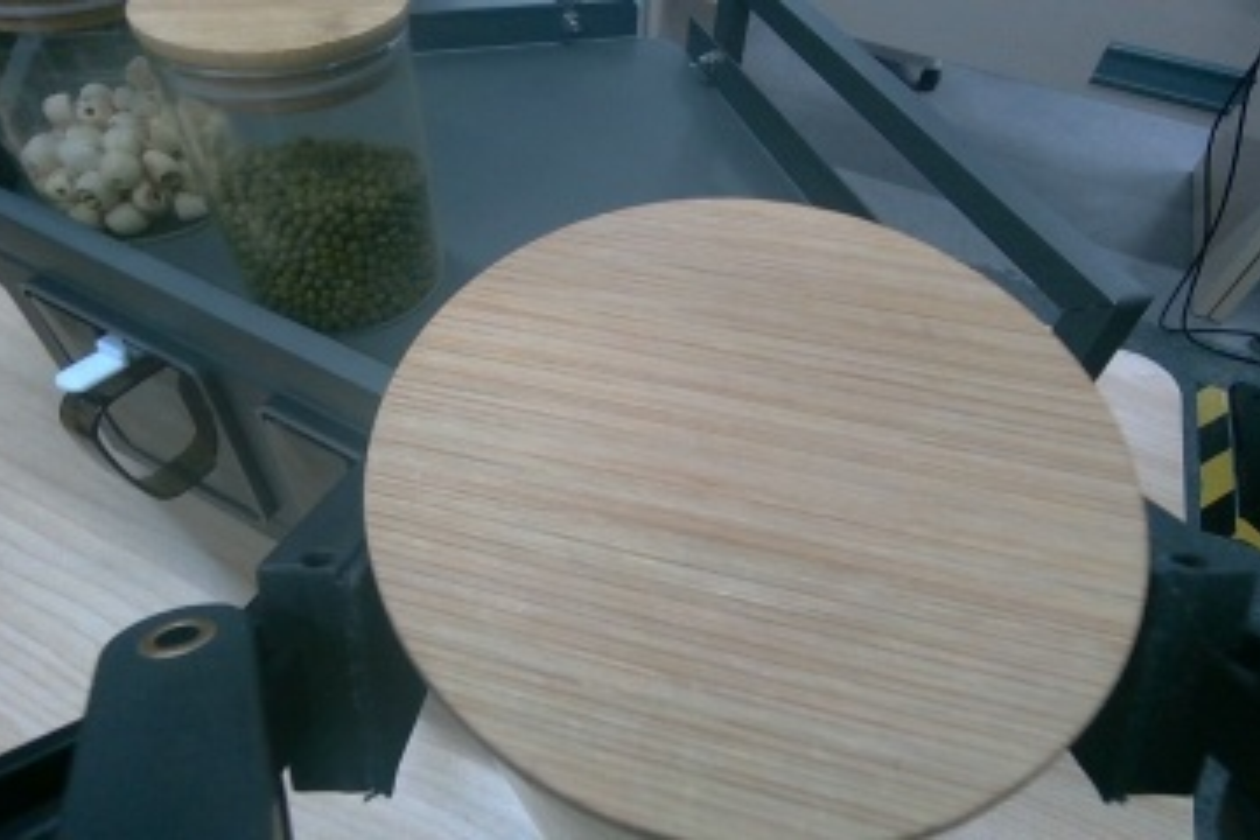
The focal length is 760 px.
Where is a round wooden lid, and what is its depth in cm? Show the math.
Location: (754, 509)
Edges: (365, 519), (1142, 519)
Size in the image = 1142 - 365 = 777 px
Physical size ≈ 7.1 cm
Distance from the camera = focal length · physical size / size in the image = 760 · 7.1 / 777 = 6.9 cm
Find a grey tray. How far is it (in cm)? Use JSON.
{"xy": [607, 145], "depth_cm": 31.1}
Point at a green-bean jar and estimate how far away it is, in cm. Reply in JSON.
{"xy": [316, 166], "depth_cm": 19.2}
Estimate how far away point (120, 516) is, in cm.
31.9
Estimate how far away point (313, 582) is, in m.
0.07
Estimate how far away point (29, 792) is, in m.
0.06
